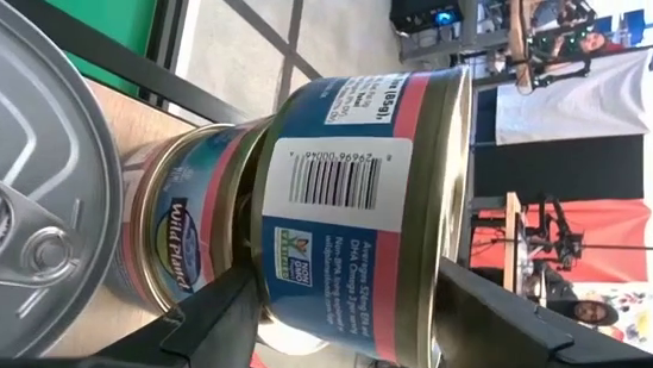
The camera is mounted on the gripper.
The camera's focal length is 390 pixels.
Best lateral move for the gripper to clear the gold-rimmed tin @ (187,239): right.
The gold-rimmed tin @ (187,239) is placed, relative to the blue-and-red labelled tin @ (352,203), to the left in this shot.
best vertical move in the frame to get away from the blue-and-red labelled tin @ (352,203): down
